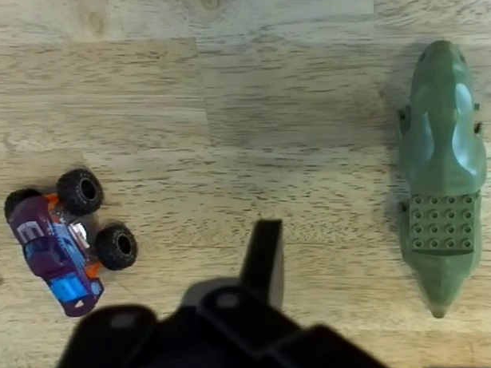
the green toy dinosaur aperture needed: 38 mm
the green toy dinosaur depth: 274 mm
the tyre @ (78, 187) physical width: 25 mm
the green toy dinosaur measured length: 145 mm
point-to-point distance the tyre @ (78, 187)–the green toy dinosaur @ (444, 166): 213 mm
